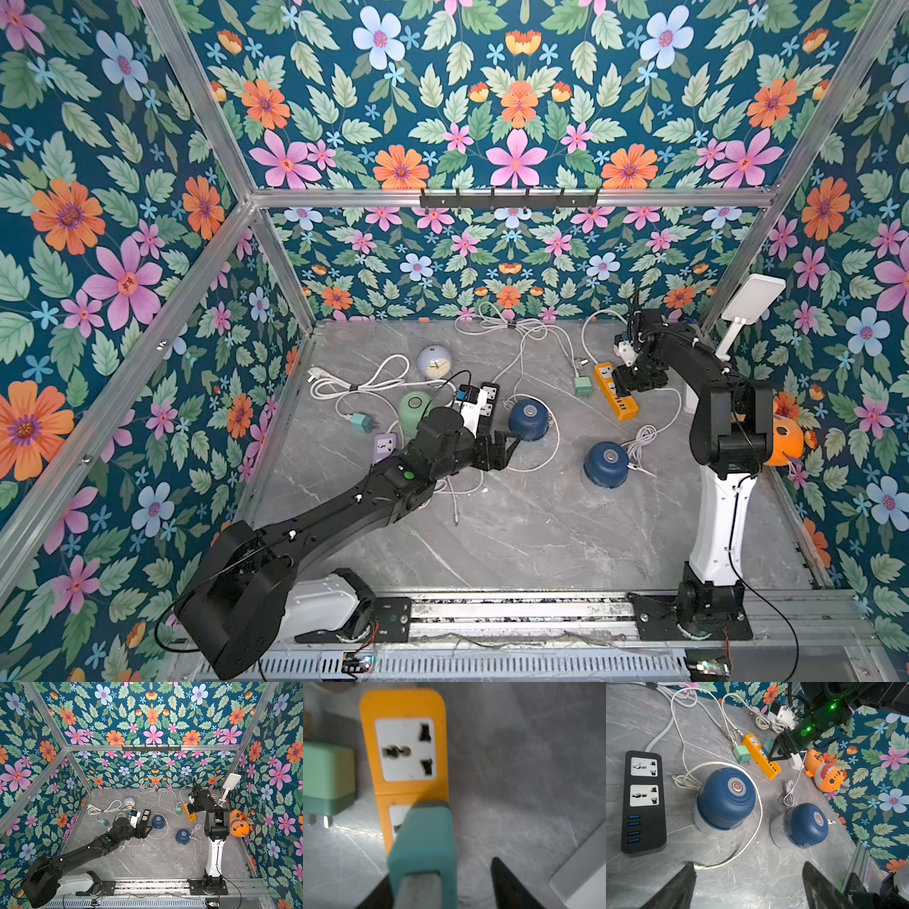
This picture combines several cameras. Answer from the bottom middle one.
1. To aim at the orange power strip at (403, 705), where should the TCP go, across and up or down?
left by 2 centimetres, up by 10 centimetres
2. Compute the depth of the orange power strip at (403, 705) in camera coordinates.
7 centimetres
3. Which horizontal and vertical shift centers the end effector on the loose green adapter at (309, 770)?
left by 9 centimetres, up by 6 centimetres
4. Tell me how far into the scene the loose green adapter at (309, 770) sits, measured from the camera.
9 centimetres
